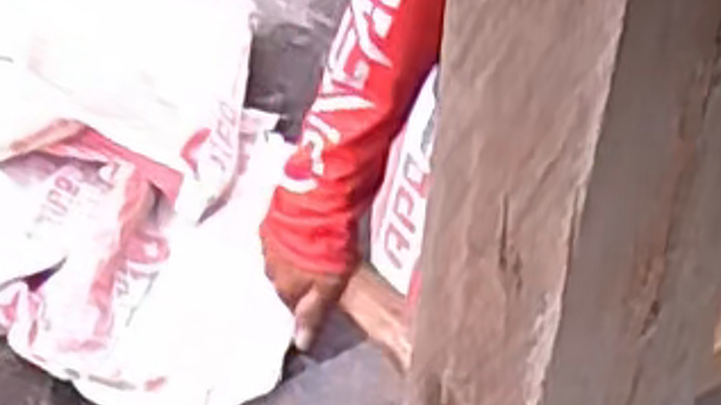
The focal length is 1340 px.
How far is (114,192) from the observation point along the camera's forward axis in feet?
5.85

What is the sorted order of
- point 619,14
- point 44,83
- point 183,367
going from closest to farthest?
point 619,14 → point 183,367 → point 44,83

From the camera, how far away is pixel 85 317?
5.503 ft

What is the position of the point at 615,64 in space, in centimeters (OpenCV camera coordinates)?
(5.1, -2.8, 27.0)

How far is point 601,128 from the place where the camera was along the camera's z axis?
11.16 inches

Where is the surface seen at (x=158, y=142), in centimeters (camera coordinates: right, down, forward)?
(-26.6, -7.9, 175.5)

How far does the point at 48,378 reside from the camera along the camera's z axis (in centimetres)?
165.0

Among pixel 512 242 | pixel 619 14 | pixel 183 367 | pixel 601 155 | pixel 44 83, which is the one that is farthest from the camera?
pixel 44 83

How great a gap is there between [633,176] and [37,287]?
4.749ft

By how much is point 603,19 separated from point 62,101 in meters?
1.56

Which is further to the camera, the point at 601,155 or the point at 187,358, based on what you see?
the point at 187,358

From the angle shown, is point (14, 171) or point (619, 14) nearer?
point (619, 14)

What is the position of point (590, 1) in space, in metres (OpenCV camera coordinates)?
(0.046, -0.040, 0.265)

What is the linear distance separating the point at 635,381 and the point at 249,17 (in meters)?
1.80

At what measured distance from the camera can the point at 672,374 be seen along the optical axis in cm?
39.0

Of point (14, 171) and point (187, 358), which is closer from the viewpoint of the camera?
point (187, 358)

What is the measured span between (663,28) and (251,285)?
1529 millimetres

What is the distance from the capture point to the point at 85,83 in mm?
1766

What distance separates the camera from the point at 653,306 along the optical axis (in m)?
0.35

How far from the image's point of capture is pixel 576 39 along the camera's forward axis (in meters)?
0.27

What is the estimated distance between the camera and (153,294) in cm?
178.1

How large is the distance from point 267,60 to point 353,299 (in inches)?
41.41

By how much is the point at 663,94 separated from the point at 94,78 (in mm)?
1557
